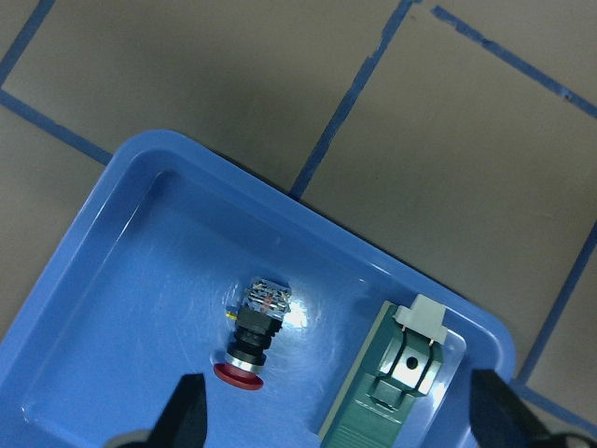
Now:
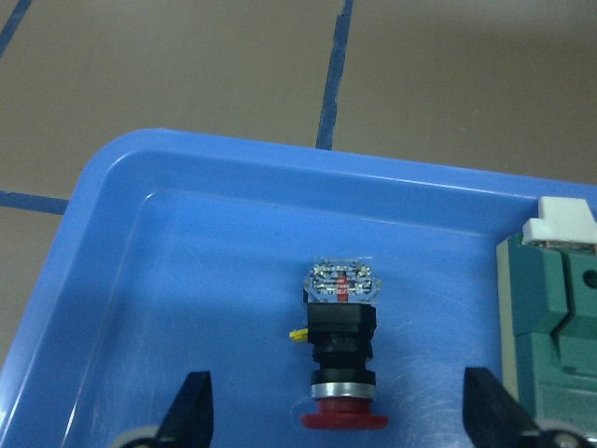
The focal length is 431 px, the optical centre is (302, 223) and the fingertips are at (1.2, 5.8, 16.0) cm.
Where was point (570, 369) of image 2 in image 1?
[376, 399]
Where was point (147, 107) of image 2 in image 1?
[178, 91]
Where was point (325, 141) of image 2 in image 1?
[306, 173]
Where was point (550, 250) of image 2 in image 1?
[401, 333]
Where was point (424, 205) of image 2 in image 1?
[351, 260]
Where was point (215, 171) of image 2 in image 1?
[216, 181]
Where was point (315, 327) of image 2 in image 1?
[240, 322]
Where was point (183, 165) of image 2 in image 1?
[192, 168]
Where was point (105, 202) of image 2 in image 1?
[128, 179]
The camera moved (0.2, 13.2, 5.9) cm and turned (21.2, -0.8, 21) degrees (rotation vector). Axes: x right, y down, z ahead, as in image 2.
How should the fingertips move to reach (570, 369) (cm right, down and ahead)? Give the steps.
Match in image 1: (376, 399)
Lens distortion: small
Without the rotation = (376, 399) rotated by (-21.2, 0.8, -21) degrees = (509, 572)
Parallax in y = 572 - 369 = 203 px
Pixels from centre = 572 - 223 = 349 px
Depth = (focal length × move down - pixels from centre × move ahead) / parallax = (431 × 13.2 - 349 × 5.9) / 203 = (5689.2 - 2059.1) / 203 = 3630.1 / 203 = 17.9 cm
Right of the camera = (x - centre x) × depth / focal length = (570 - 302) × 17.9 / 431 = 11.1 cm
Down from the camera = (y - centre y) × depth / focal length = (369 - 223) × 17.9 / 431 = 6.1 cm
From the fingertips = (right, down, depth) - fingertips = (11.1, 6.1, 17.9) - (1.2, 5.8, 16.0) = (9.9, 0.3, 1.9) cm
Between the fingers? no
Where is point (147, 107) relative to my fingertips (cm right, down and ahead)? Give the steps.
Match in image 1: (178, 91)
Lens distortion: small
Without the rotation = (178, 91) rotated by (-21.2, 0.8, -21) degrees = (178, 301)
Parallax in y = 301 - 107 = 194 px
Pixels from centre = 301 - 223 = 78 px
Depth = (focal length × move down - pixels from centre × move ahead) / parallax = (431 × 13.2 - 78 × 5.9) / 194 = (5689.2 - 460.2) / 194 = 5229 / 194 = 27.0 cm
Right of the camera = (x - centre x) × depth / focal length = (147 - 302) × 27.0 / 431 = -9.7 cm
Down from the camera = (y - centre y) × depth / focal length = (107 - 223) × 27.0 / 431 = -7.3 cm
From the fingertips = (right, down, depth) - fingertips = (-9.7, -7.3, 27.0) - (1.2, 5.8, 16.0) = (-10.9, -13.1, 11.0) cm
Between the fingers? no
